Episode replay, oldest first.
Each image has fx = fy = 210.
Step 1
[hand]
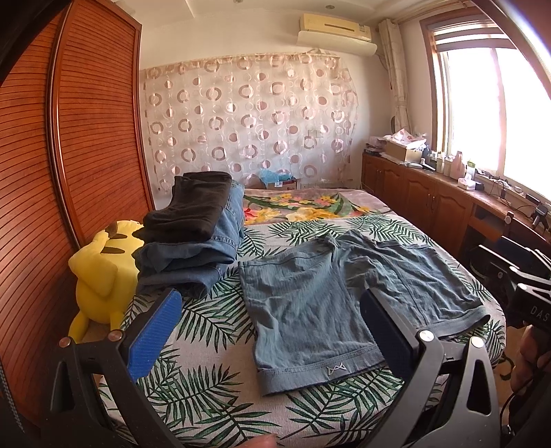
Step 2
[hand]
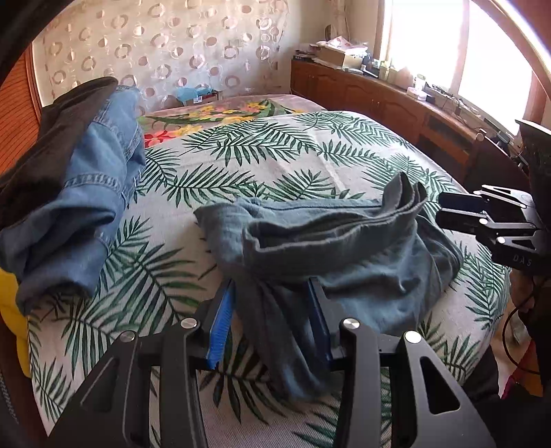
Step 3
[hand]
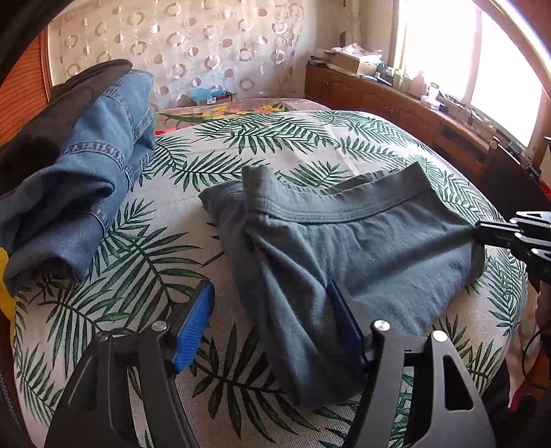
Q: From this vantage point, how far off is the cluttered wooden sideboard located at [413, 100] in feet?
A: 3.1 feet
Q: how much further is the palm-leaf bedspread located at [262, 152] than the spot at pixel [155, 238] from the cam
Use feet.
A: 0.3 feet
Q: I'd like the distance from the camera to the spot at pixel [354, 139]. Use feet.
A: 0.9 feet
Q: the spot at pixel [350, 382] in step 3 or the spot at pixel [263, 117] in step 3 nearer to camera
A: the spot at pixel [350, 382] in step 3
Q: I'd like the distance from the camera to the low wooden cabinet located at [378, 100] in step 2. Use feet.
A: 3.7 feet
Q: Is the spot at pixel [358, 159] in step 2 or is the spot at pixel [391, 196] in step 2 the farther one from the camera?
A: the spot at pixel [358, 159] in step 2
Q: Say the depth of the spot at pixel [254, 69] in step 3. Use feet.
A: 5.1 feet
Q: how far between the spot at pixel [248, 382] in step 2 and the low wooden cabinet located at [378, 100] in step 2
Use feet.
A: 5.3 feet
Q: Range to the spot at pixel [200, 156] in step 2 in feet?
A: 0.9 feet
